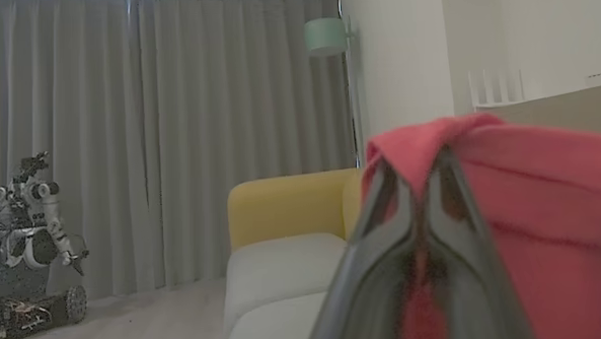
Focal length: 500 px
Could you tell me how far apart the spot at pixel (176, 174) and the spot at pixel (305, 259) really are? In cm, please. About 180.2 cm
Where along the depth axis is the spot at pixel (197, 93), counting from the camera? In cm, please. About 373.7 cm
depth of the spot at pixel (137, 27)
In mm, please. About 3704 mm
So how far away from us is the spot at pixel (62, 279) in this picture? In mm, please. About 3243 mm
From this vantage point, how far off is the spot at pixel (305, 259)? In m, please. About 2.181 m
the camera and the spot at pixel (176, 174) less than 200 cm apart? No
